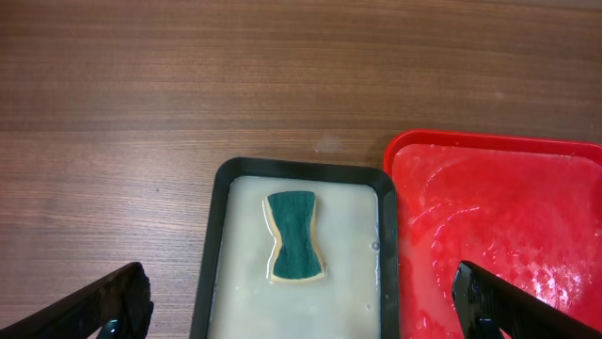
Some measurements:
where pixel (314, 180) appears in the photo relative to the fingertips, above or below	above
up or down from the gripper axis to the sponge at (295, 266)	down
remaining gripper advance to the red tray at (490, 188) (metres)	0.24
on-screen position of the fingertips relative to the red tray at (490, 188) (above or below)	below
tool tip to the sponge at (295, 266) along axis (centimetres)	15
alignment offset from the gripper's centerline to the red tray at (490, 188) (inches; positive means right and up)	[+9, -4]
